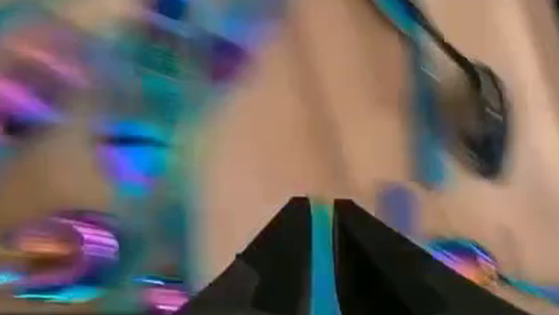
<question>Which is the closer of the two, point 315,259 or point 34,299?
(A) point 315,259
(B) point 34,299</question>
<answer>(B) point 34,299</answer>
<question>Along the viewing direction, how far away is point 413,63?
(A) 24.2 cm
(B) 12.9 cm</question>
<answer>(A) 24.2 cm</answer>
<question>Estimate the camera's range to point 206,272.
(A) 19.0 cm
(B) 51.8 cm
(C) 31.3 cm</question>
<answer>(A) 19.0 cm</answer>
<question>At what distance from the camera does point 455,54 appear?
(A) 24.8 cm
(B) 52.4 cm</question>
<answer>(A) 24.8 cm</answer>
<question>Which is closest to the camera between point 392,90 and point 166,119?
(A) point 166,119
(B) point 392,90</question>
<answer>(A) point 166,119</answer>
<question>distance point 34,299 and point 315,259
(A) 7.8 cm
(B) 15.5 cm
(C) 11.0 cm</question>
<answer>(C) 11.0 cm</answer>
